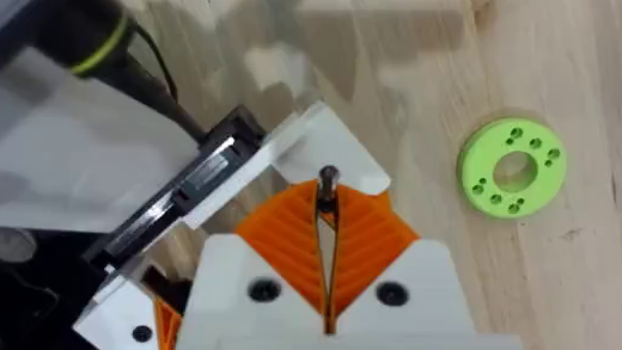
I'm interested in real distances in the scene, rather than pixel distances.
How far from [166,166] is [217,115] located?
172 mm

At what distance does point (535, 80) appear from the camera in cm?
34.5

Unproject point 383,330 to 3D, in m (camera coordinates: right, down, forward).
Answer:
(0.018, 0.038, 0.106)

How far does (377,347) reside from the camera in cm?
9.7

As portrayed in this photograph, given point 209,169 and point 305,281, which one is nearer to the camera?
point 305,281

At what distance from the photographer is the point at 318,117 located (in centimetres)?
20.8

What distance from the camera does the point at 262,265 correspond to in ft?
0.41

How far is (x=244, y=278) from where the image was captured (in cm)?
12.1

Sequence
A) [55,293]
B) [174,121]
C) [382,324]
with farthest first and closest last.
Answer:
[55,293]
[174,121]
[382,324]

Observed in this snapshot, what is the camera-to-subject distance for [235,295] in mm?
116

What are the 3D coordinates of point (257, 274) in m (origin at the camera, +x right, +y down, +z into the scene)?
(-0.015, 0.028, 0.123)

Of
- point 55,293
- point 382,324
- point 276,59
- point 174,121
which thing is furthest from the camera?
point 55,293

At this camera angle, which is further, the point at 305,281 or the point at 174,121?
the point at 174,121

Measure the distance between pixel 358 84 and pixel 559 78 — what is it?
0.520 ft

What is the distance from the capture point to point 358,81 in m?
0.35

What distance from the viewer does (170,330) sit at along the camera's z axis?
235 mm

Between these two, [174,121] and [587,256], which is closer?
[174,121]

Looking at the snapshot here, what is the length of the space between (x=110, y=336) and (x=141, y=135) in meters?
0.12

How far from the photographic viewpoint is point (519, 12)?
328 millimetres

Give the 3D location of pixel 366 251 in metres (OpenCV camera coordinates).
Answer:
(0.018, 0.024, 0.138)

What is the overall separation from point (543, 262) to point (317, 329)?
36.5 cm

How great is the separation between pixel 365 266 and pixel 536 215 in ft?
1.03

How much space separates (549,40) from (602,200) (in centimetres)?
15.0
